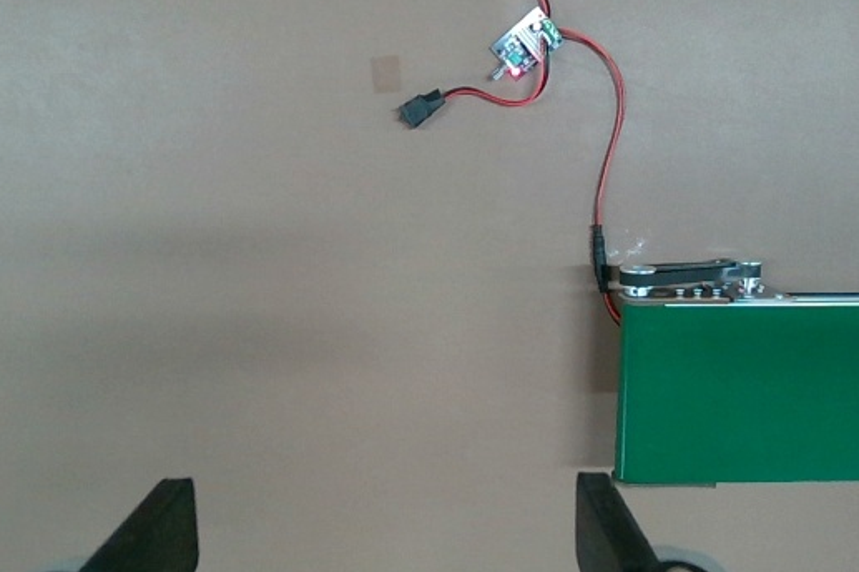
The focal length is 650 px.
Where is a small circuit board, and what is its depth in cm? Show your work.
Pixel: (534, 35)
Edge pixels: (492, 74), (552, 21)
Apparent size = sqrt((552 - 492)^2 + (74 - 21)^2) = 80 px
Physical size ≈ 6.3 cm
Distance from the camera = focal length * physical size / apparent size = 650 * 6.3 / 80 = 51.2 cm
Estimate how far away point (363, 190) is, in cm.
55.2
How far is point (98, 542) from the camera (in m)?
0.61
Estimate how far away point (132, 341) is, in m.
0.58
